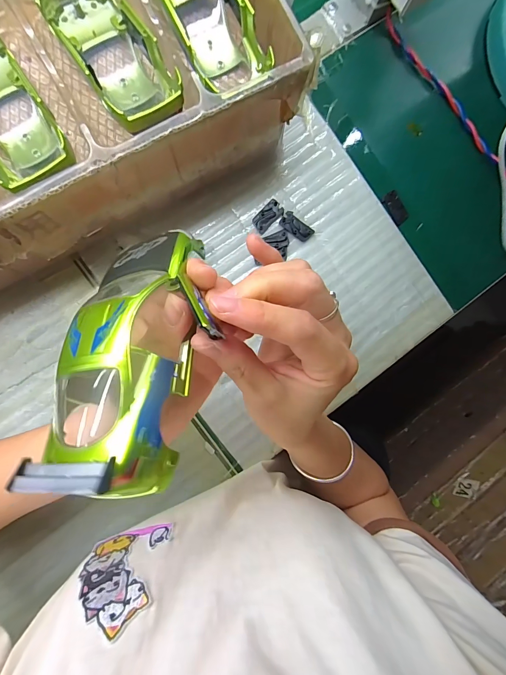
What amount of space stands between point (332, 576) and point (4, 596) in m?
0.299

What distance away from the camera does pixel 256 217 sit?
1.000 feet

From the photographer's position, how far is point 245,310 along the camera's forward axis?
11.9cm

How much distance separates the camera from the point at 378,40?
0.328 metres

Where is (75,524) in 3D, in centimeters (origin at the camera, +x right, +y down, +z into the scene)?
(-16.8, 17.6, 29.1)

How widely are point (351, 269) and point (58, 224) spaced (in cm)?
25.9

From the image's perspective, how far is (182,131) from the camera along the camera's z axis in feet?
0.676

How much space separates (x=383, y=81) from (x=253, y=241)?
13.17 inches

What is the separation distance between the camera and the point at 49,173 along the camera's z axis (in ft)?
0.643

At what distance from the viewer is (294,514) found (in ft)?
0.728

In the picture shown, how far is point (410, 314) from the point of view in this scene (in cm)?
32.5

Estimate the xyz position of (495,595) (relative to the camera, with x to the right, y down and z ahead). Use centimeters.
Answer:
(28.2, 30.0, 35.8)

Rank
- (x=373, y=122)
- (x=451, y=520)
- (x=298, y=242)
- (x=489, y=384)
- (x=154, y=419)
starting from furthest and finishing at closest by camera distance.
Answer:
(x=489, y=384)
(x=451, y=520)
(x=373, y=122)
(x=298, y=242)
(x=154, y=419)

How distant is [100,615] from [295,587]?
11.1 centimetres

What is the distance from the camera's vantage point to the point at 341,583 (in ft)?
0.594

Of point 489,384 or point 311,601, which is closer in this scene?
point 311,601

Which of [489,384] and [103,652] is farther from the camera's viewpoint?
[489,384]

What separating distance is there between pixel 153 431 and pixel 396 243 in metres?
0.309

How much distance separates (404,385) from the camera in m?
0.950

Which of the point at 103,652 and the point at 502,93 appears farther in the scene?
the point at 502,93

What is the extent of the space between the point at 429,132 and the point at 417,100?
0.036 meters

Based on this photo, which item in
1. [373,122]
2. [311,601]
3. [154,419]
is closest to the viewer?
[154,419]

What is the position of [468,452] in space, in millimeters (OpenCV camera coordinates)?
(387, 206, 553)
